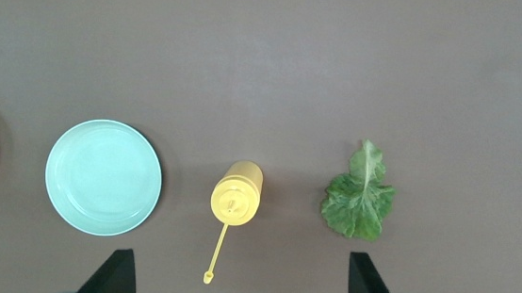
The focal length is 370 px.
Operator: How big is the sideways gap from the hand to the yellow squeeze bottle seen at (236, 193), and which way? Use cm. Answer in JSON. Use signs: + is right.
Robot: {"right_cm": -2.8}
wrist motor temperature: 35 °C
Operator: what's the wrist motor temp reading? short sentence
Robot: The wrist motor temperature is 35 °C.
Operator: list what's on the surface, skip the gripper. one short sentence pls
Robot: There's a light turquoise plate, a yellow squeeze bottle and a green leaf.
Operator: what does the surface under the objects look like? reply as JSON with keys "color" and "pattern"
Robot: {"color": "grayish brown", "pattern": "plain"}
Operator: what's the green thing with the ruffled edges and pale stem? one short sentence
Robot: It's a leaf, likely lettuce or a similar leafy green.
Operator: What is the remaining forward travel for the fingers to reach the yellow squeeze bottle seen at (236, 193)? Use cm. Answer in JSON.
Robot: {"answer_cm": 29.3}
